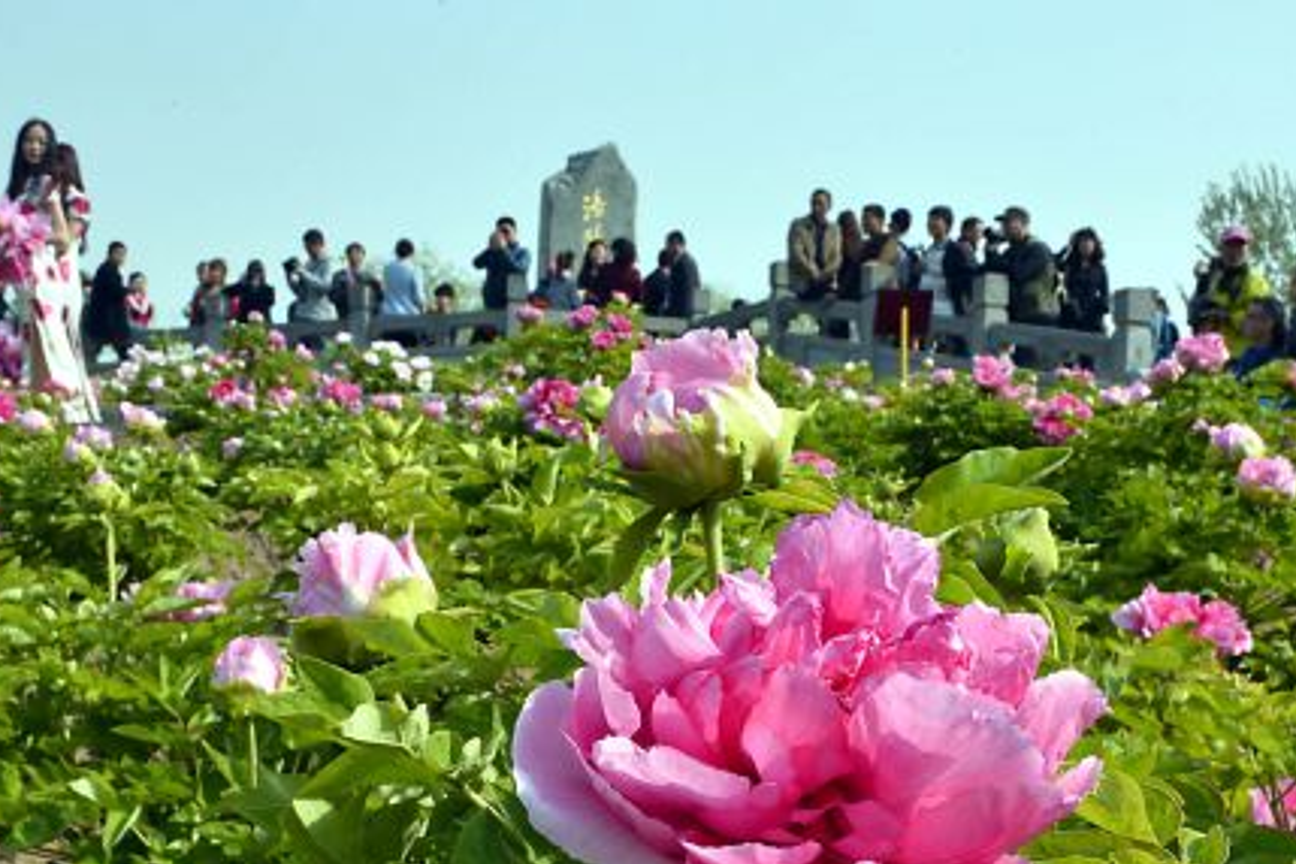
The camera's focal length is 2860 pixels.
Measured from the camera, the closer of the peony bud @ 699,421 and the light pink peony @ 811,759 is the light pink peony.
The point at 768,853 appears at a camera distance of 0.819m.
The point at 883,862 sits 0.844m from the camera.
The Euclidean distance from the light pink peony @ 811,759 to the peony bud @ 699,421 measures 0.288m.
